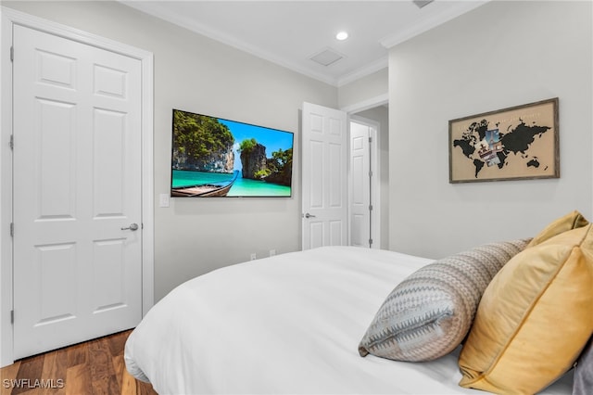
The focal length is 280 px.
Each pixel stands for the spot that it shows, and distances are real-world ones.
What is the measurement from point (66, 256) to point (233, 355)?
82.8 inches

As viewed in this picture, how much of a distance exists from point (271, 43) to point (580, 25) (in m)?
2.66

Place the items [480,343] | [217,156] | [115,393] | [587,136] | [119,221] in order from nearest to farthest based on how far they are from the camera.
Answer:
[480,343]
[115,393]
[587,136]
[119,221]
[217,156]

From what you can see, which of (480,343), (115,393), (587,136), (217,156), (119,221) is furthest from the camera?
(217,156)

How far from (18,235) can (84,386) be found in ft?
3.80

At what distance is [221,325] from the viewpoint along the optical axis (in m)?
0.98

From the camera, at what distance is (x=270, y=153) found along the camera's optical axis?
3.42 m

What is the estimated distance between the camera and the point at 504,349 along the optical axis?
0.65m

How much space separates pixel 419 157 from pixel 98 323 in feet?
10.8

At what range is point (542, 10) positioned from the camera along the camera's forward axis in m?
2.18

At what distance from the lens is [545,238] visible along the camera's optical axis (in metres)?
1.10

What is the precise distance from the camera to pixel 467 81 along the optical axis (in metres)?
2.59

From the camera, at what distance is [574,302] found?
0.60m

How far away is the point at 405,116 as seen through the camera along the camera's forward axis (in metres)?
3.04

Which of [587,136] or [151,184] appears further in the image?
[151,184]

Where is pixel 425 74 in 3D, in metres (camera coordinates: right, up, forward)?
(1.31, 1.25, 2.87)

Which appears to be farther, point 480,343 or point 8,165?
point 8,165

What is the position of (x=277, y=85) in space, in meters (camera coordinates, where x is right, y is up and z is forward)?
(-0.24, 1.40, 3.55)

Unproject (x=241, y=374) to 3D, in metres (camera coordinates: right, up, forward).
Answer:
(-0.15, -0.49, 0.79)

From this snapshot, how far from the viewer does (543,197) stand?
217 cm

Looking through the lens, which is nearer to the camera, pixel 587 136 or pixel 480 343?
pixel 480 343

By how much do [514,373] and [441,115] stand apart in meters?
2.60

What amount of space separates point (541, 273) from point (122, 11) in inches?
131
